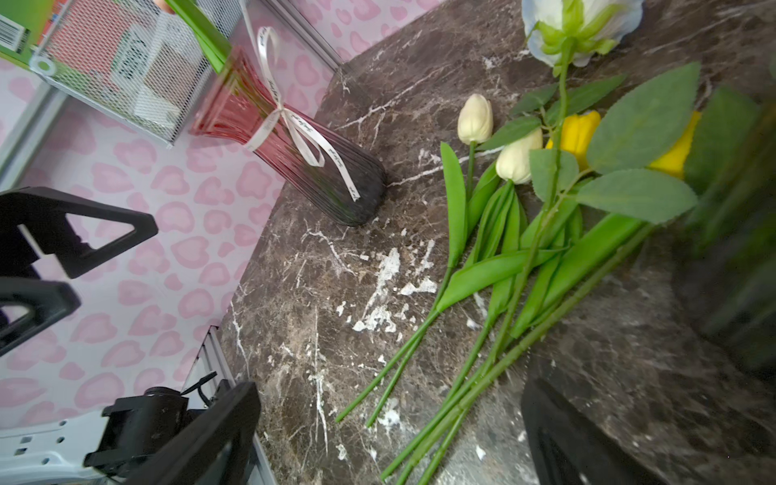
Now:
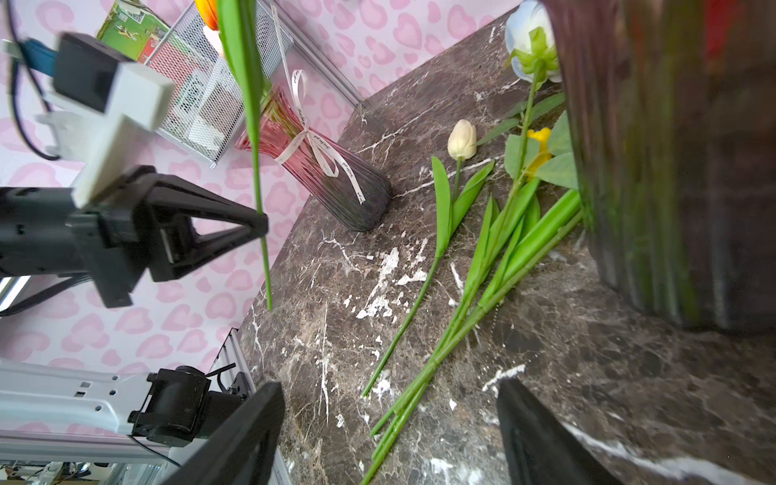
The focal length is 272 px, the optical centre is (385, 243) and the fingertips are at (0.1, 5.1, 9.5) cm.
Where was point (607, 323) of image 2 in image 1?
[687, 374]
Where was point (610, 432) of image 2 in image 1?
out of view
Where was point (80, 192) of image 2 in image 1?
out of view
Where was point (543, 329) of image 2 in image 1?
[596, 371]
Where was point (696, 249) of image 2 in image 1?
out of view
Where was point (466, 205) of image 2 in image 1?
[483, 202]
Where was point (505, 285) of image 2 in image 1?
[546, 314]
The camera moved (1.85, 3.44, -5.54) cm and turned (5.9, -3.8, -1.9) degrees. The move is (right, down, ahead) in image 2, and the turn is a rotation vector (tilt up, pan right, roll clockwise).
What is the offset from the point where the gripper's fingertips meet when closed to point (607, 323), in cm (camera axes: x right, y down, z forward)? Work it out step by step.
Match in image 1: (687, 374)
Lens distortion: small
Corrected for the turn = (687, 374) rotated by (-5.9, 3.8, 1.9) degrees = (747, 436)
Shift in x = 747 − 607 = 140 px
Pixels from centre = 747 − 385 = 362 px
Depth = (focal length × move right − pixels from centre × move ahead) ÷ shift = (272 × 1.85 − 362 × (-5.54)) ÷ 140 = (503.2 − (-2005.48)) ÷ 140 = 2508.68 ÷ 140 = 17.9 cm
Right of the camera ≈ 14.7 cm
Down from the camera ≈ 4.9 cm
From the fingertips = (right, down, depth) − fingertips = (14.7, 4.9, 17.9) − (0.1, 5.1, 9.5) = (14.6, -0.2, 8.4) cm
Is that point where the fingertips would close? no
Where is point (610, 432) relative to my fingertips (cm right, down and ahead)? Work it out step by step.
Match in image 1: out of view, so can't triangulate
Depth ≈ 15.8 cm
Right of the camera ≈ 13.1 cm
Down from the camera ≈ 10.3 cm
From the fingertips = (right, down, depth) − fingertips = (13.1, 10.3, 15.8) − (0.1, 5.1, 9.5) = (13.0, 5.2, 6.3) cm
Is that point where the fingertips would close? no
